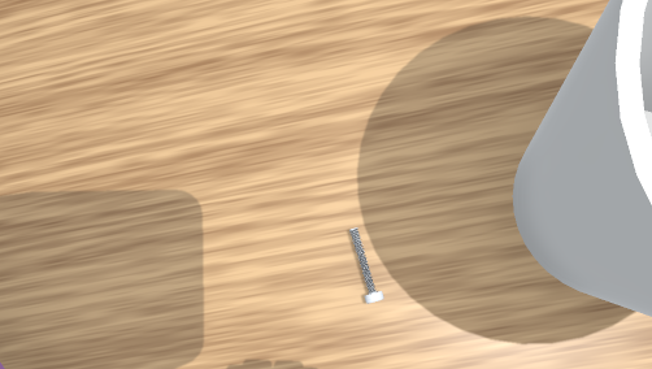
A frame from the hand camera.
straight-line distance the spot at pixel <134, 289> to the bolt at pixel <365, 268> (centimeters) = 7.6
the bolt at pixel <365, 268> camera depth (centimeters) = 18.6
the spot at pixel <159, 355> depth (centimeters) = 18.9
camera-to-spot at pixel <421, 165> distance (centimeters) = 19.4
